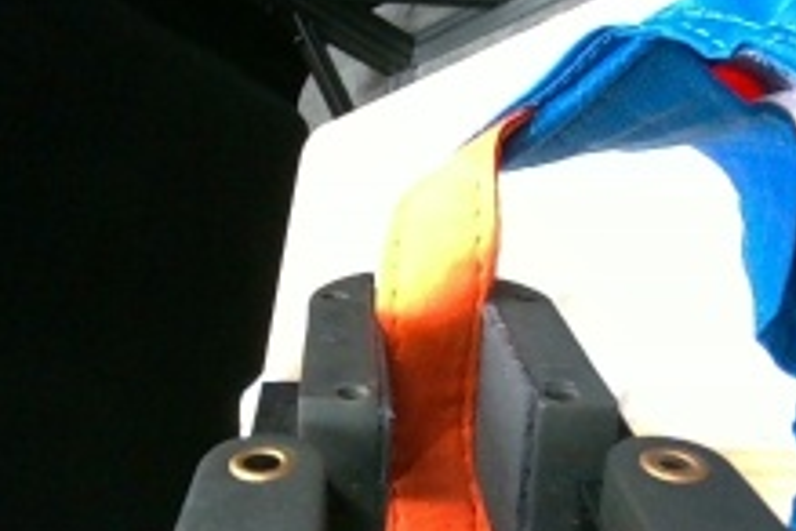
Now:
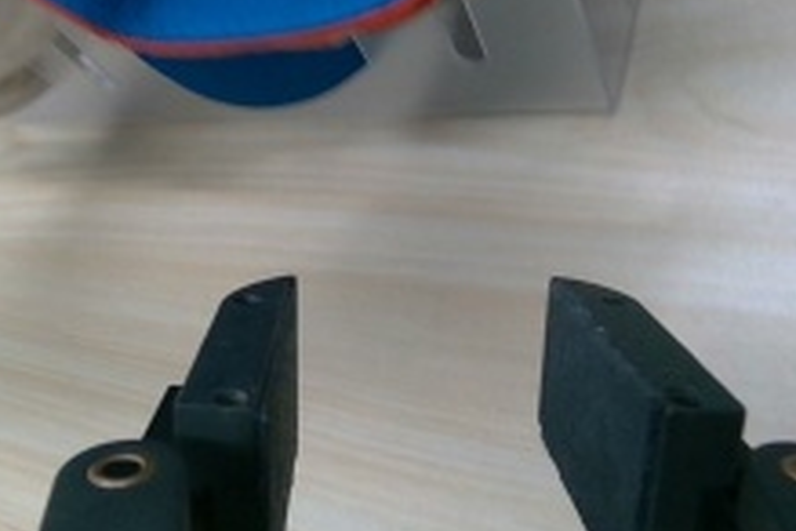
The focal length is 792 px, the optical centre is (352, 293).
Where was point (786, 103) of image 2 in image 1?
out of view
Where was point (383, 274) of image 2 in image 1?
out of view
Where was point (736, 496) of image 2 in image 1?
on the gripper
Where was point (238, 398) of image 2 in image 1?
on the gripper
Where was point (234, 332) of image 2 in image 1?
on the gripper
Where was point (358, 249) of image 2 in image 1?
out of view
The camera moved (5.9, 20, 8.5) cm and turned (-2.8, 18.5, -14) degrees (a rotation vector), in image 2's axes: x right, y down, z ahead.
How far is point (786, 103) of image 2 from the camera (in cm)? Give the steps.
In image 1: out of view, so can't triangulate
Estimated depth ≈ 20.7 cm
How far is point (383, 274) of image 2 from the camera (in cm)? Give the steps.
In image 1: out of view, so can't triangulate
Estimated depth ≈ 25.1 cm
